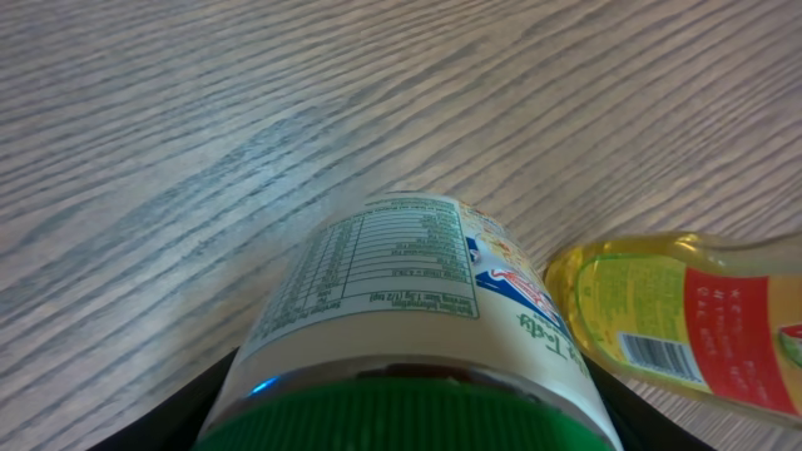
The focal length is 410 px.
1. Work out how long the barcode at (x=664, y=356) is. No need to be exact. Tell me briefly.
At its longest, the barcode at (x=664, y=356) measures roughly 0.03 m.
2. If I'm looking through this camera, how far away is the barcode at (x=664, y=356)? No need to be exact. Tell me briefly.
The barcode at (x=664, y=356) appears at a camera distance of 0.15 m.
